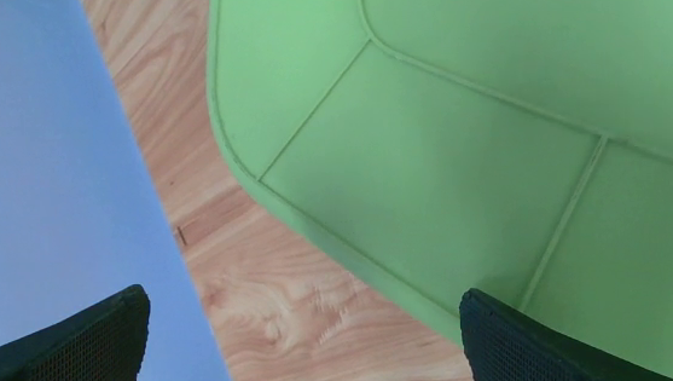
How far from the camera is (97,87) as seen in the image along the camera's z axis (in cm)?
46.5

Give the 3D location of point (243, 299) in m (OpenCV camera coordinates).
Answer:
(-0.064, 0.074, 0.348)

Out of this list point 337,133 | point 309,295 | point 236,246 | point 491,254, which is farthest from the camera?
point 236,246

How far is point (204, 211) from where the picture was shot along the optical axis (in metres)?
0.359

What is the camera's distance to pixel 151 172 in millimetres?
393

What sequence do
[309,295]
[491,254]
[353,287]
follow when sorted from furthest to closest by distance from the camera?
[309,295] → [353,287] → [491,254]

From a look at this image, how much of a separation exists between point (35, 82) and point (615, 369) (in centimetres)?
47.1

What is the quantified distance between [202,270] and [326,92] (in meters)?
0.226

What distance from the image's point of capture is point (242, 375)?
1.192 ft

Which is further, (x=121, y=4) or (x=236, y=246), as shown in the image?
(x=121, y=4)

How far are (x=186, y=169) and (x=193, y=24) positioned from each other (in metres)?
0.096

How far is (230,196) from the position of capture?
33.9 centimetres

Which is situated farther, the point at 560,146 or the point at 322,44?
the point at 322,44

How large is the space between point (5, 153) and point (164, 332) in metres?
0.189

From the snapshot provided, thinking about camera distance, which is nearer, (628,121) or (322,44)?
(628,121)

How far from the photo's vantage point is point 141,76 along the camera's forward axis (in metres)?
0.380

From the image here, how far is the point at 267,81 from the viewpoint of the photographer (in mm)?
192

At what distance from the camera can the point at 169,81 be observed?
0.361 m

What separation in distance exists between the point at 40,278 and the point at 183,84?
0.597 ft

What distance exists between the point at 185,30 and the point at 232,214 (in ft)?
0.403

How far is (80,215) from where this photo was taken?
16.24 inches

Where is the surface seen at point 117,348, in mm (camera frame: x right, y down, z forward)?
(-52, 38, 119)

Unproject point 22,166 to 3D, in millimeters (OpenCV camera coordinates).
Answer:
(-247, -19, 395)
